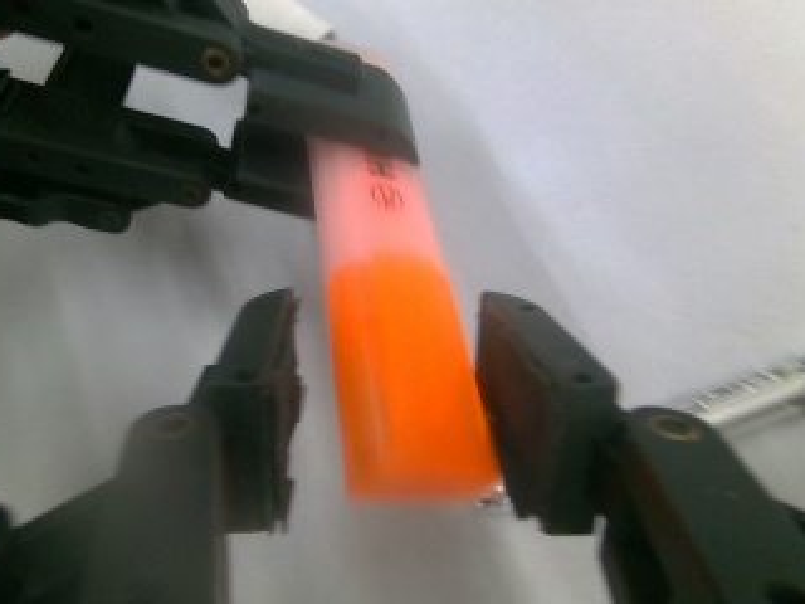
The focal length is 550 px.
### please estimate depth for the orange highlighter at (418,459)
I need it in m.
0.078 metres

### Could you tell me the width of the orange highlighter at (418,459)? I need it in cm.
2.1 centimetres

